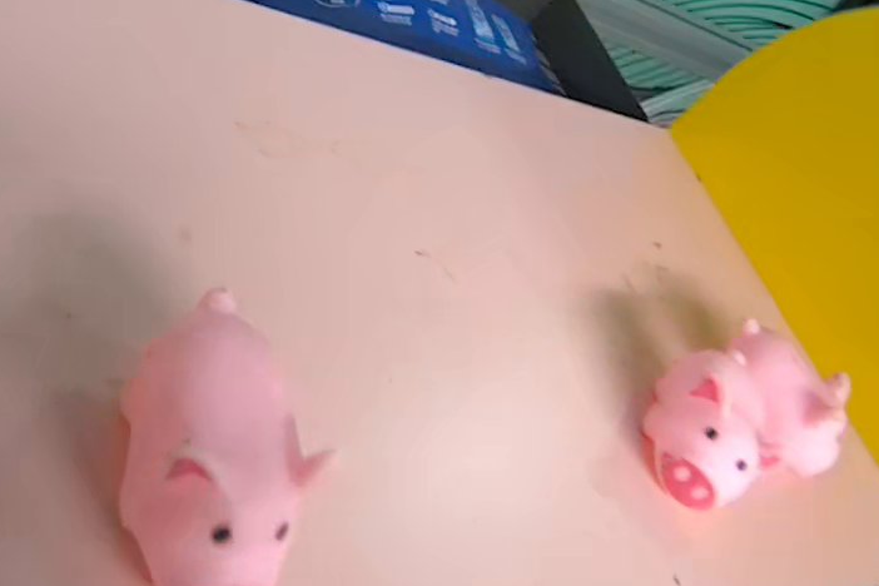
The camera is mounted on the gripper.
[INFO] width of the small pig seen at column 221, row 472 in scene: 1.2 inches
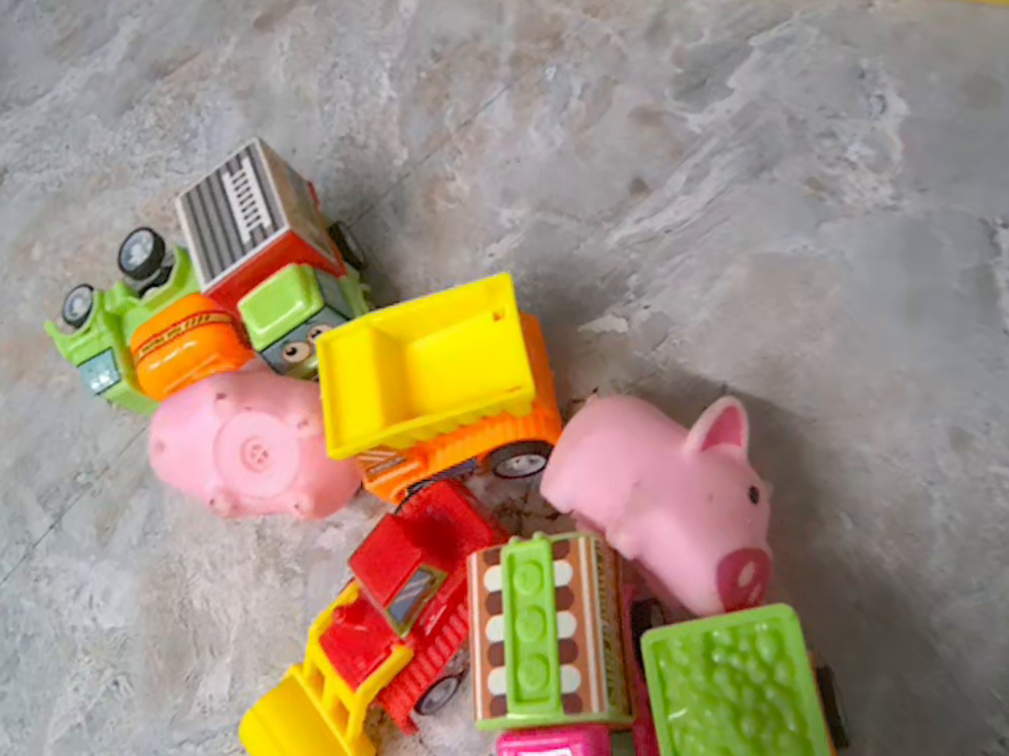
[INFO] width of the pink pig seen at column 664, row 487 in scene: 1.4 inches
